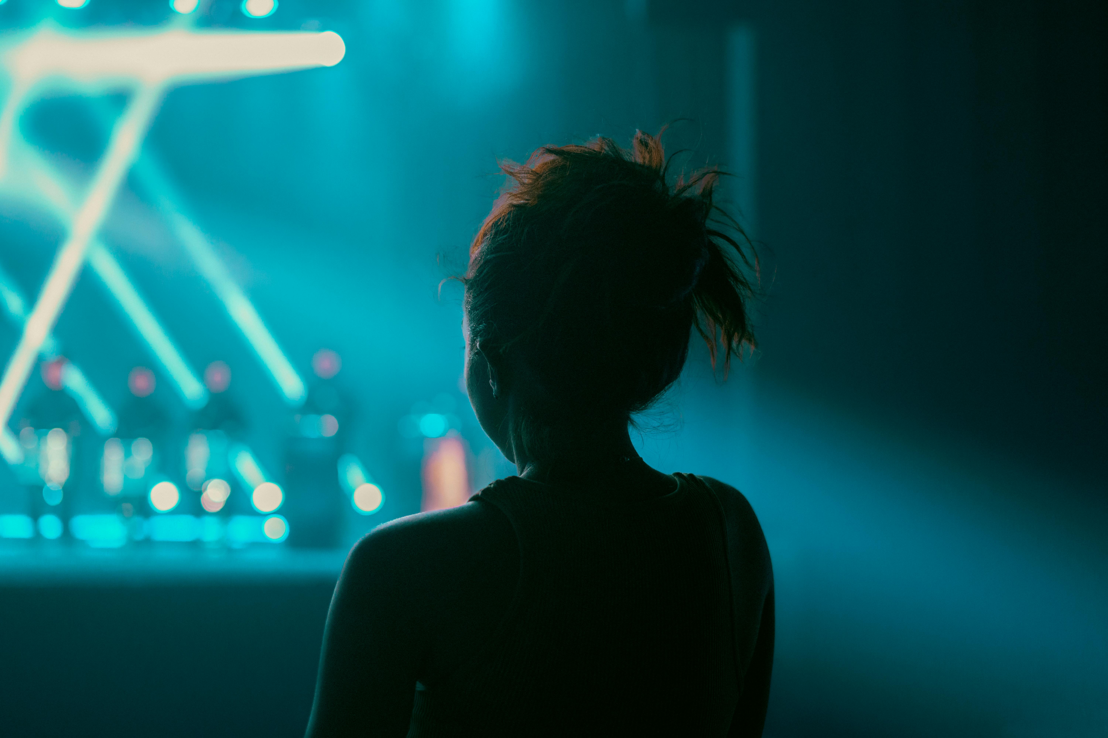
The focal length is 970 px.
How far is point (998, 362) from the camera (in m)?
2.922
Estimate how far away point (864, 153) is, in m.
2.969
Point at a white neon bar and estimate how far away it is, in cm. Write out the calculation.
Location: (120, 289)
Edges: (24, 152), (202, 406)
Size in pixels = sqrt((202 - 24)^2 + (406 - 152)^2) = 310 px
Physical size ≈ 117.7 cm
Distance = focal length * physical size / size in pixels = 970 * 117.7 / 310 = 368.3 cm
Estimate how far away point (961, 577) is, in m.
2.858
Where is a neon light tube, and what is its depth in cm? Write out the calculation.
Location: (223, 282)
Edges: (138, 158), (302, 402)
Size in pixels = sqrt((302 - 138)^2 + (402 - 158)^2) = 294 px
Physical size ≈ 112.4 cm
Distance = focal length * physical size / size in pixels = 970 * 112.4 / 294 = 370.8 cm
